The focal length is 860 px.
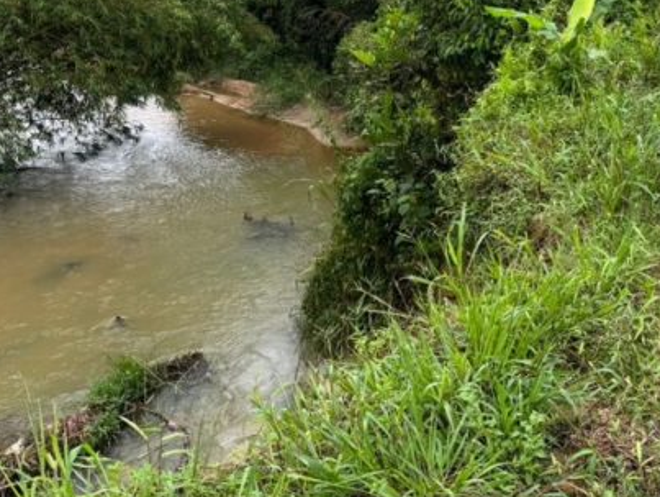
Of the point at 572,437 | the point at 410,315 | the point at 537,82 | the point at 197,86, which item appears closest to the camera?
the point at 572,437

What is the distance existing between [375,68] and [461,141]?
7.37ft

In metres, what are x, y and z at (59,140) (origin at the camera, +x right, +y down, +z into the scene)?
(-4.28, -1.79, 14.48)

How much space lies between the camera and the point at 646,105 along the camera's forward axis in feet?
17.9

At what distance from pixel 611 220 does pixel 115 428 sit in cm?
423

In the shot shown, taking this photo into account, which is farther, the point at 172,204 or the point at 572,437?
the point at 172,204

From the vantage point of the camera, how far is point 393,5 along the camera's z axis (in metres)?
8.71

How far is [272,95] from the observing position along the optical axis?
57.6 feet

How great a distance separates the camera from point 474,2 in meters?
7.46

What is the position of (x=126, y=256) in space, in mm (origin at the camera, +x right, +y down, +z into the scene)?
(-2478, 57, 11294)

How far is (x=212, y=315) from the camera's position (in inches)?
369

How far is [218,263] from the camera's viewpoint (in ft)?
35.3

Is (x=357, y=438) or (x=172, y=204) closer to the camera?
(x=357, y=438)

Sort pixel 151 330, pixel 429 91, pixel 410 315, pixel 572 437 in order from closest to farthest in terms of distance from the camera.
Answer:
pixel 572 437 < pixel 410 315 < pixel 429 91 < pixel 151 330

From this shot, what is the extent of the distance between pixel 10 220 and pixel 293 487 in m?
10.6

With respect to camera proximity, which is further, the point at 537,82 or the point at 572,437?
the point at 537,82

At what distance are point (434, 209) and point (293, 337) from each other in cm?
266

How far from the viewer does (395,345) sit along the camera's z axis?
3.69 meters

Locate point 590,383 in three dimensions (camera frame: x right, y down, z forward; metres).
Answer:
(0.97, 0.50, 3.18)

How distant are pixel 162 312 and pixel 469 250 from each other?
515 cm

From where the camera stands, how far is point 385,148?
678 centimetres

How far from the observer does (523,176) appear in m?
5.05

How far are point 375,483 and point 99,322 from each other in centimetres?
713
